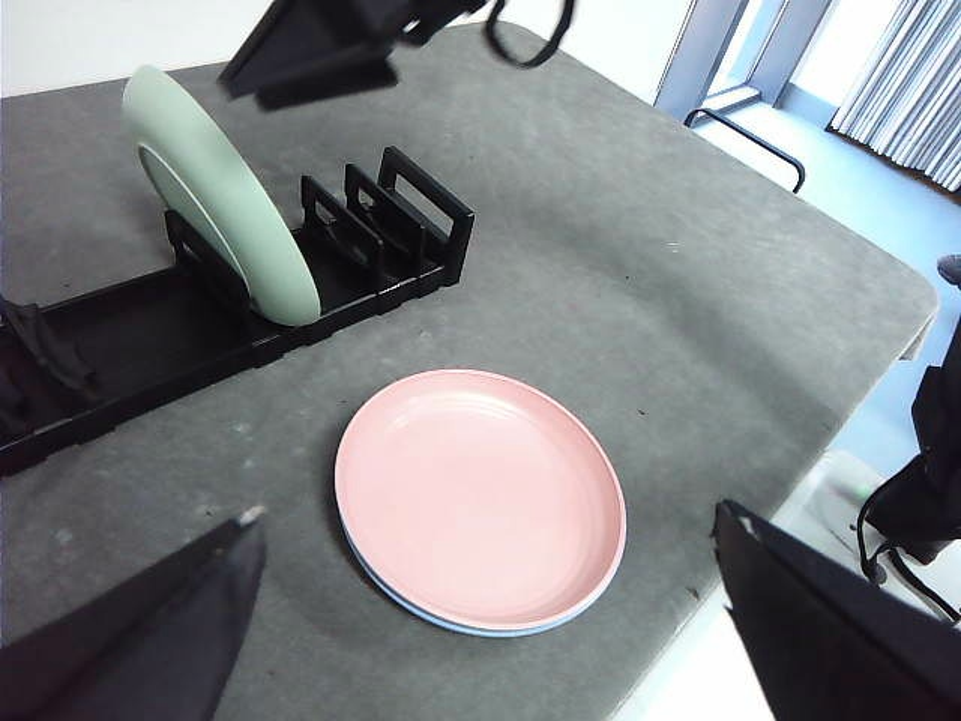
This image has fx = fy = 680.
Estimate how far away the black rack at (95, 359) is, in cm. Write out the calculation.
Real span ≈ 11.8 cm
Edge pixels: (183, 218), (247, 369)
Span in the image = √((247 - 183)² + (369 - 218)²) = 164 px
Distance from the camera = focal length · real span / span in the image = 680 · 11.8 / 164 = 48.9 cm
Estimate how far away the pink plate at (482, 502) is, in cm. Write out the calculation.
Real span ≈ 20.0 cm
Edge pixels: (345, 433), (616, 568)
Span in the image = √((616 - 345)² + (568 - 433)²) = 303 px
Distance from the camera = focal length · real span / span in the image = 680 · 20.0 / 303 = 44.9 cm
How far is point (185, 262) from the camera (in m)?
0.55
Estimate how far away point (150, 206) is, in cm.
62.8
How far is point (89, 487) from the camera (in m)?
0.43
